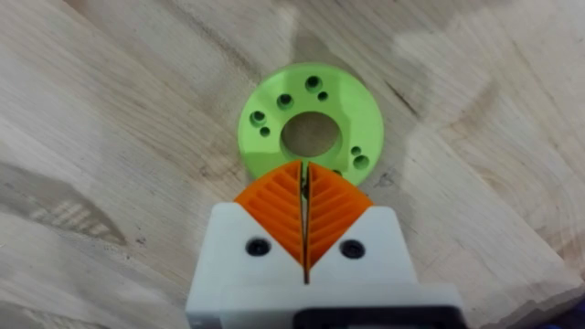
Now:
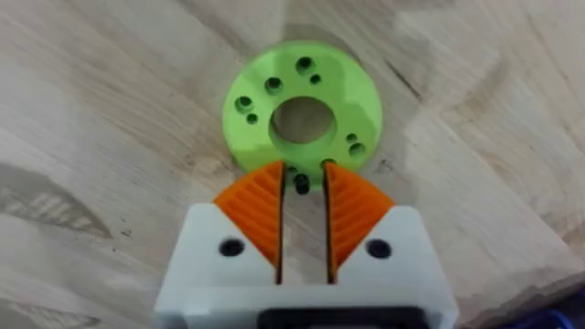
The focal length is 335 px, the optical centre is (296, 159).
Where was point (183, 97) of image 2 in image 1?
[200, 113]
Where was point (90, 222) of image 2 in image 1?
[107, 229]
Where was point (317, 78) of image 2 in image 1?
[324, 94]
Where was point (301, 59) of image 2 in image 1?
[309, 78]
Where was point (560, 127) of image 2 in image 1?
[549, 144]
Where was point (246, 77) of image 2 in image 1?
[259, 94]
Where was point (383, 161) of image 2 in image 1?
[384, 174]
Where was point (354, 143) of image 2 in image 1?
[358, 156]
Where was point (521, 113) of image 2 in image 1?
[512, 131]
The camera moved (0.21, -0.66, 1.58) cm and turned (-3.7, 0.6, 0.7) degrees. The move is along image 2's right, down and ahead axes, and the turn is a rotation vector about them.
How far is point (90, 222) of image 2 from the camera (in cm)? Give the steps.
In image 1: (107, 229)
Lens distortion: small
With the camera's turn undone = (107, 229) rotated by (3.7, -0.6, -0.7) degrees = (105, 209)
Disparity in x = 105 - 90 = 15 px
Pixels from centre = 105 - 296 = -191 px
Depth = (focal length × move right - pixels from centre × move ahead) / disparity = (335 × 0.21 - (-191) × 1.58) / 15 = (70.35 - (-301.78)) / 15 = 372.13 / 15 = 24.8 cm
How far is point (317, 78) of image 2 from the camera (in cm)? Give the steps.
In image 1: (324, 94)
Lens distortion: small
With the camera's turn undone = (324, 94) rotated by (3.7, -0.6, -0.7) degrees = (320, 71)
Disparity in y = 71 - 78 = -7 px, too small to triangulate
Estimated depth ≈ 19.8 cm
